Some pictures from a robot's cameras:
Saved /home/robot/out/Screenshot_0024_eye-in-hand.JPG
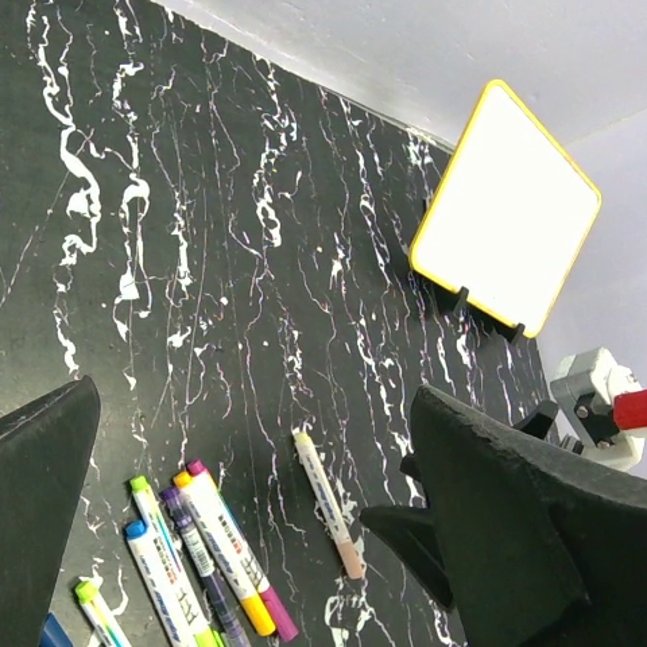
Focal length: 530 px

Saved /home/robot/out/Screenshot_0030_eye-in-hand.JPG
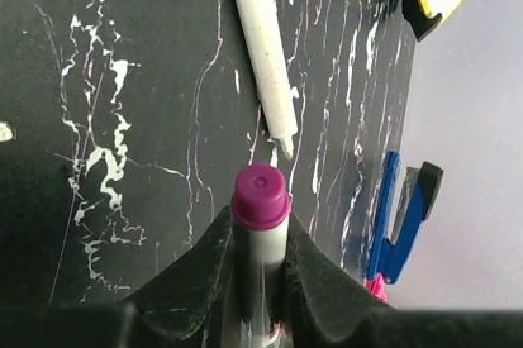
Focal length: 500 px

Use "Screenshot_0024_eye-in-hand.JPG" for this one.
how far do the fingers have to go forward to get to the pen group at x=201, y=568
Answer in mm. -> 14 mm
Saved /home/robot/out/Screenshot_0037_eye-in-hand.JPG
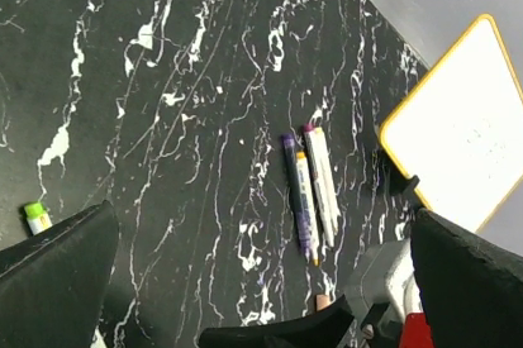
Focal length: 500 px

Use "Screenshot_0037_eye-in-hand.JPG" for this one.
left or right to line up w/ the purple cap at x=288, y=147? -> right
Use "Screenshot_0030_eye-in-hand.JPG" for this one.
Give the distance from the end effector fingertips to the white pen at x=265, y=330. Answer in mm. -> 32 mm
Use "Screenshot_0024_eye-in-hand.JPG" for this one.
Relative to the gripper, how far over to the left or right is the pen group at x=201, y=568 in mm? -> left by 33 mm
